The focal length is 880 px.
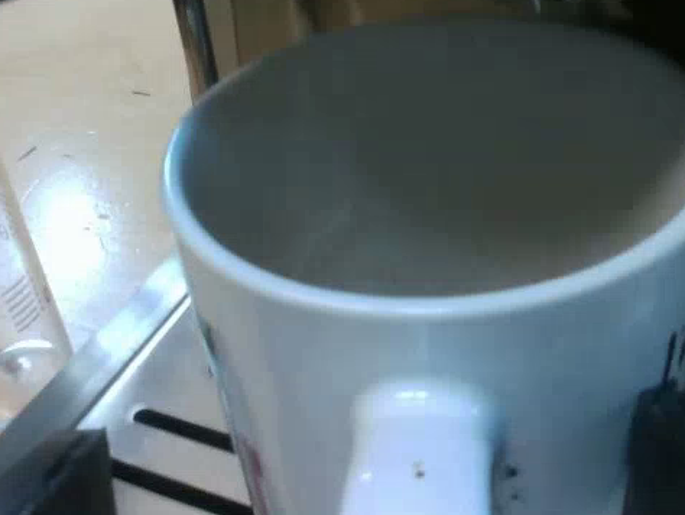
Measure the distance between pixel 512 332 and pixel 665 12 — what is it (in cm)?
9.3

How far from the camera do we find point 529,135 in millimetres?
157

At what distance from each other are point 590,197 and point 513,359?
0.06m

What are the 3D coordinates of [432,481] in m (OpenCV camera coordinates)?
(0.010, 0.025, 0.097)

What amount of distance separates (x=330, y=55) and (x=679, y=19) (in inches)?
2.62

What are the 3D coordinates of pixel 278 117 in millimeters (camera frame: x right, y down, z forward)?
(-11, -24, 154)

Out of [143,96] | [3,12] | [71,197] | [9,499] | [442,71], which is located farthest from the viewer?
[3,12]

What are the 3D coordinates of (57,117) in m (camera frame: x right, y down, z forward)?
(-0.149, -0.073, 0.469)

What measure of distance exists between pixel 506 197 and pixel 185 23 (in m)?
0.10

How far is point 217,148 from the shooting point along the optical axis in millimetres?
143

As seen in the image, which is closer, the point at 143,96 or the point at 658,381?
the point at 658,381

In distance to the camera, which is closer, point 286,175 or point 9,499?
point 9,499

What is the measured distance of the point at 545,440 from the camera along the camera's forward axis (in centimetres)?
11.2

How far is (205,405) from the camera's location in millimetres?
222

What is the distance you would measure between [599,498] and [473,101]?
0.235 feet

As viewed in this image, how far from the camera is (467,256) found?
17.3 centimetres

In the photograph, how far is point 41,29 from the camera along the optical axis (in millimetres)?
562

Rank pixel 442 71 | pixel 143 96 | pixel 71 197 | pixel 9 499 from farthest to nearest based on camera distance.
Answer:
pixel 143 96 > pixel 71 197 > pixel 442 71 > pixel 9 499

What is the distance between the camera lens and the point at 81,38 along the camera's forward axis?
54.5 centimetres

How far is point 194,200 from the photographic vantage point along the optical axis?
5.14 inches

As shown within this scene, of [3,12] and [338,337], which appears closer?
[338,337]

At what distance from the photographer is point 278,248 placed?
160 mm

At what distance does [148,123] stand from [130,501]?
11.21 inches
